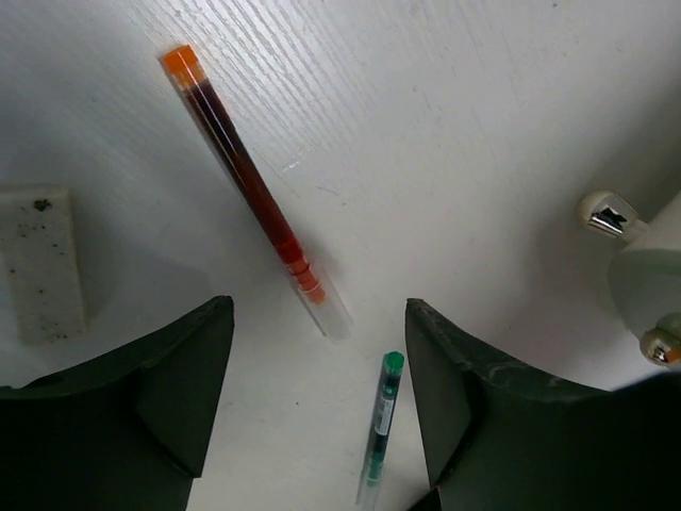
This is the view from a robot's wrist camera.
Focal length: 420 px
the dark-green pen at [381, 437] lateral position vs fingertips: Right 3.7 centimeters
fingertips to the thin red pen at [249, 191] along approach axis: 3.7 centimeters
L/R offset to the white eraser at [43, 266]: Left 8.7 centimeters
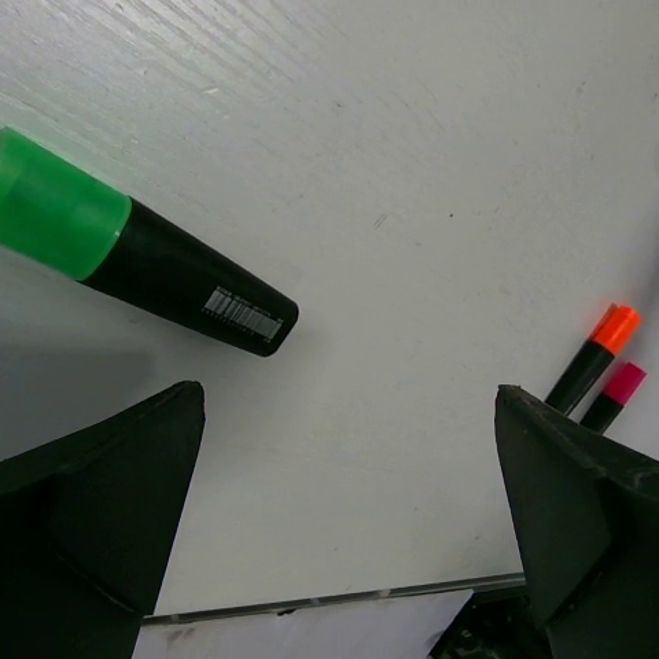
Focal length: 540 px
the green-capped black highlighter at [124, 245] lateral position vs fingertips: Left 6.0 centimeters
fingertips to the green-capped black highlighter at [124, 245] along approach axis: 2.8 centimeters
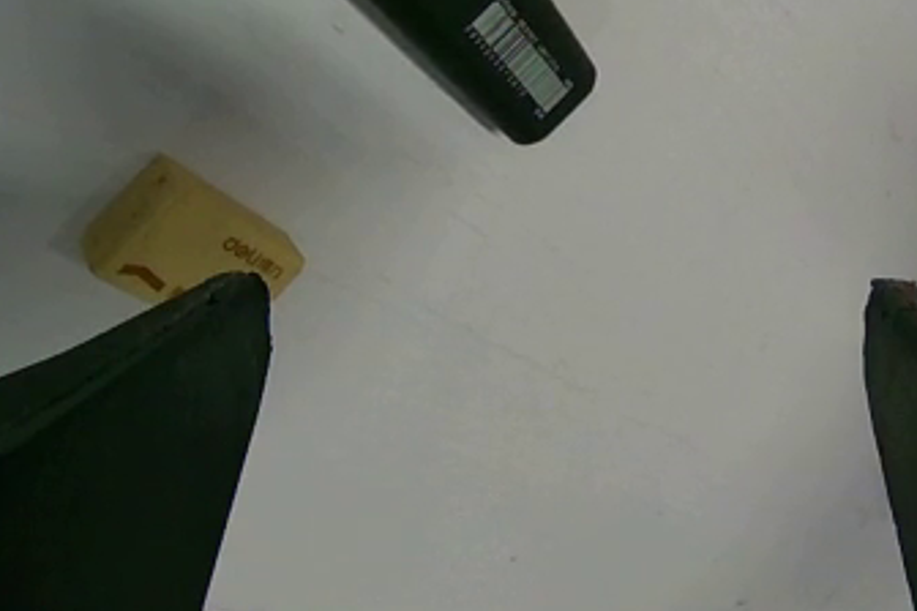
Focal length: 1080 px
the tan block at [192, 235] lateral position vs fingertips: Left 6.6 centimeters
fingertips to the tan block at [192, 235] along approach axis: 2.9 centimeters
